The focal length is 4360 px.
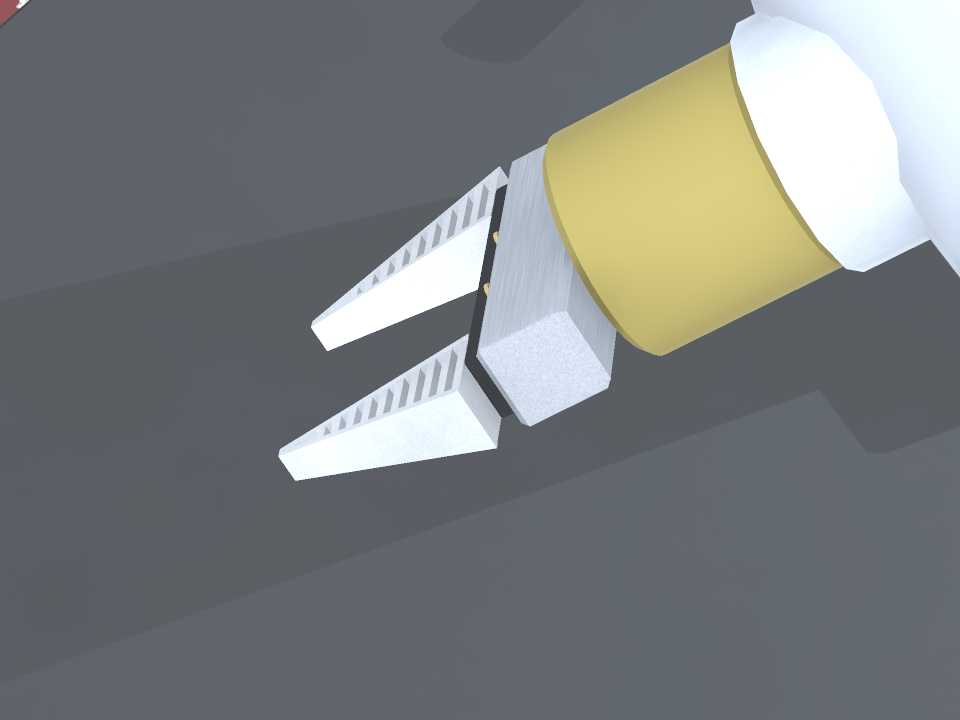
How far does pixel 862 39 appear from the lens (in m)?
1.23

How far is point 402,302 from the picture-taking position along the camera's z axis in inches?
53.72

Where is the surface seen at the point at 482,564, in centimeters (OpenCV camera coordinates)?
(0.1, 7.7, 165.0)

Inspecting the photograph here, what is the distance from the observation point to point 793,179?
1245mm

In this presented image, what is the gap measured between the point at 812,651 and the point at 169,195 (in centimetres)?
31.2

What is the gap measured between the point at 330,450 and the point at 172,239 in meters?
0.43

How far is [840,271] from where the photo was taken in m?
1.70

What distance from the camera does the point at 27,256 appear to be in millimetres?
1703

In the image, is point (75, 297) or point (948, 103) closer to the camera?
point (948, 103)

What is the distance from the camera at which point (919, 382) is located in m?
1.68

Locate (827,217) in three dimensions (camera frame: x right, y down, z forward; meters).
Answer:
(0.100, -0.041, 1.250)

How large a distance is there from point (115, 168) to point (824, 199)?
0.53 meters

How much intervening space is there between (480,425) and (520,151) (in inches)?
18.92

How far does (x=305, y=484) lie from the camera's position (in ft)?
5.46

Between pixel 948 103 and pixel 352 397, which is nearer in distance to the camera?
pixel 948 103

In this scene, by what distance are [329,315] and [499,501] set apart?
304 millimetres

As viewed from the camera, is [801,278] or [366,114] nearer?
[801,278]

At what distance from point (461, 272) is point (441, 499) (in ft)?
1.03

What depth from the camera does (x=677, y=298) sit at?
127.2 centimetres

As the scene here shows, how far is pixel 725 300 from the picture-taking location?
127.5 centimetres

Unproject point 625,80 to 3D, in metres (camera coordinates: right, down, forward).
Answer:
(0.058, -0.111, 1.736)
